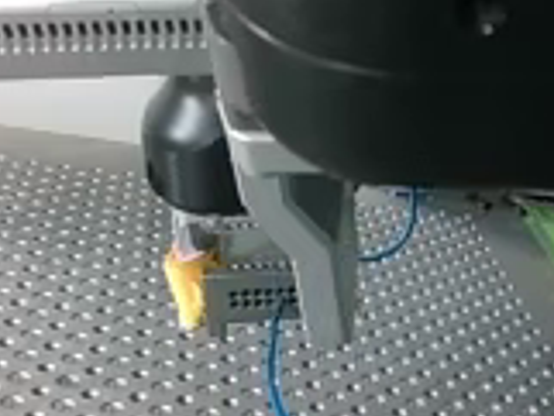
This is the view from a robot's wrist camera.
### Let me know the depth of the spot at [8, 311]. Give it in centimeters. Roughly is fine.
54 cm.

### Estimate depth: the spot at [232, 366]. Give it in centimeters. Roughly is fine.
The camera is 52 cm from the spot at [232, 366].

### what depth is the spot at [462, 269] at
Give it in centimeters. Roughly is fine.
It's 67 cm away.

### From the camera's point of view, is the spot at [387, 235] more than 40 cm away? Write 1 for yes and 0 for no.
1

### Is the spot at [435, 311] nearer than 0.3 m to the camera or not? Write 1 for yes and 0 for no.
0

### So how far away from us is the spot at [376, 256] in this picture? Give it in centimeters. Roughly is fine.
65 cm.

